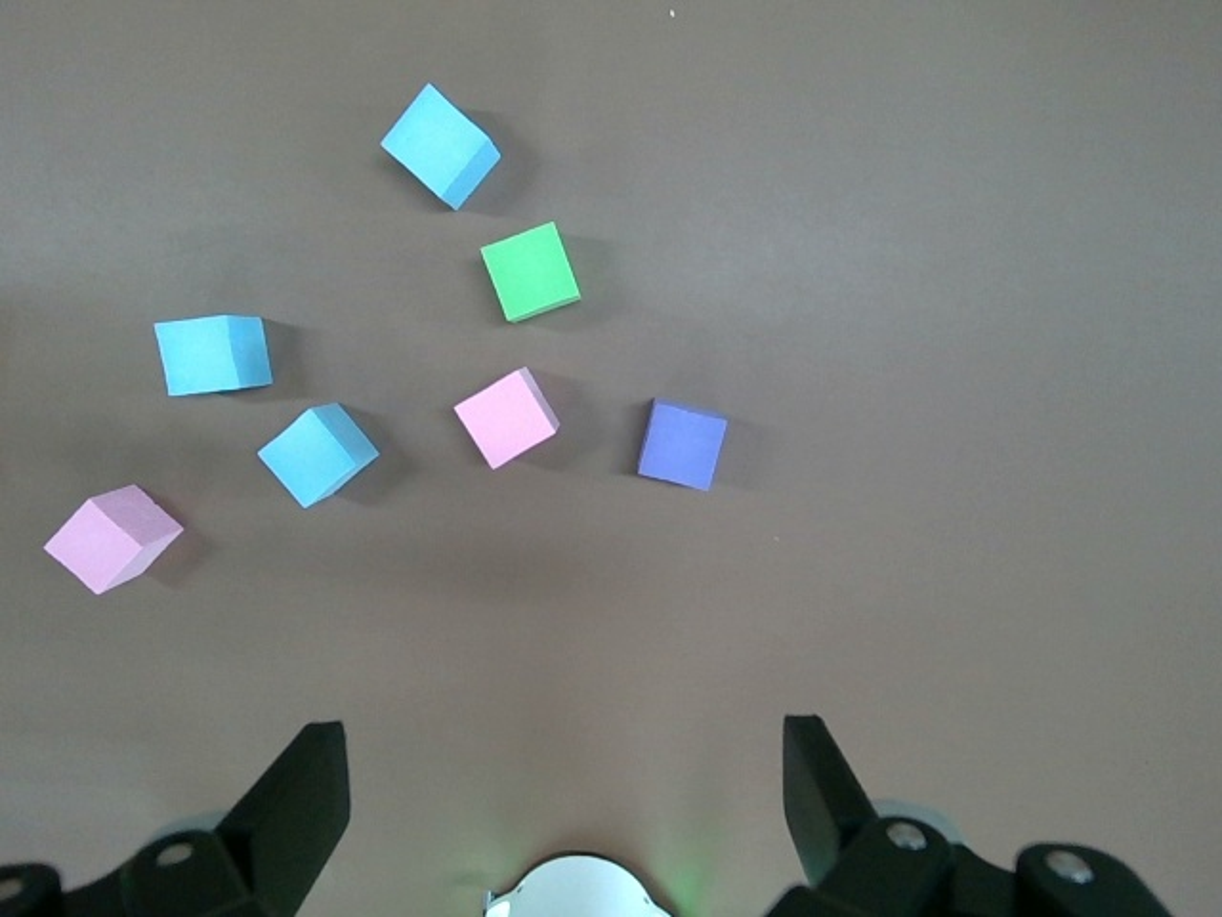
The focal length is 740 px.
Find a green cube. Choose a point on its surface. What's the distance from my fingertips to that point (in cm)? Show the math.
Where the fingertips would meet: pixel (566, 730), depth ≈ 16.4 cm
Green cube: pixel (531, 270), depth ≈ 57.8 cm
Forward = object depth - fingertip depth = 57.8 - 16.4 = 41.4 cm
Right of the fingertips ≈ -5.5 cm
Down from the fingertips ≈ -20.9 cm
Total distance = √(forward² + right² + down²) = √(41.4² + (-5.5)² + (-20.9)²) = 46.7 cm
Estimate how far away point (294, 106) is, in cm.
61.7
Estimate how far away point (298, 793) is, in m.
0.126
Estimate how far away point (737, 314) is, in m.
0.637
